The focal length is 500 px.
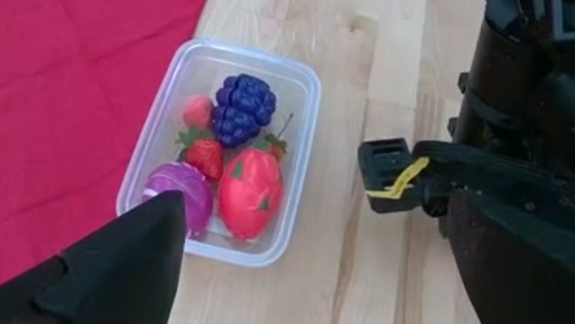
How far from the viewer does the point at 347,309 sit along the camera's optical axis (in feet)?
1.259

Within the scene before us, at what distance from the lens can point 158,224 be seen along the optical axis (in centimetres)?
8.8

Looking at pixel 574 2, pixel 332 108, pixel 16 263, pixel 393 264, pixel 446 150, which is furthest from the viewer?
pixel 332 108

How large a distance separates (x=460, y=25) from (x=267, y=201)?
312mm

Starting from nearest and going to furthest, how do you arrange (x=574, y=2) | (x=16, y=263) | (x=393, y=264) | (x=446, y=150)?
1. (x=574, y=2)
2. (x=446, y=150)
3. (x=16, y=263)
4. (x=393, y=264)

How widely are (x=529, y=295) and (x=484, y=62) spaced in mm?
226

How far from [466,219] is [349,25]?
17.04 inches

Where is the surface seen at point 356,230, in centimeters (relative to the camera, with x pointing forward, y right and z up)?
(41.2, 5.6, -5.5)

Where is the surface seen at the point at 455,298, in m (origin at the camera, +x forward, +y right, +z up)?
(0.401, 0.131, -0.106)

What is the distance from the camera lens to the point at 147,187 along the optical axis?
35.4cm

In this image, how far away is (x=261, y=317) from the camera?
14.65 inches

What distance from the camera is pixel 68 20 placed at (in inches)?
17.76

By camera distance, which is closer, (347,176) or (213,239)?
(213,239)

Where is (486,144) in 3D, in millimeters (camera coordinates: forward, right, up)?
(304, 120, 11)

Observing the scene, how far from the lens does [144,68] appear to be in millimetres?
441

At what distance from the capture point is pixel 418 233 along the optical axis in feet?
1.374

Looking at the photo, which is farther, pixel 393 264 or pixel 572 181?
pixel 393 264

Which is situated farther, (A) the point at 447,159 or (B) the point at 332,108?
(B) the point at 332,108

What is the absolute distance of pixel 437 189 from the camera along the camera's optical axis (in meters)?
0.335

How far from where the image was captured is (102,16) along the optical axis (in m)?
0.459

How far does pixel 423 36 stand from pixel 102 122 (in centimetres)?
32.7

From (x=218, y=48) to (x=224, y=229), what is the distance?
0.144m

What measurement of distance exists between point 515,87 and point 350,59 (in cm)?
23.0
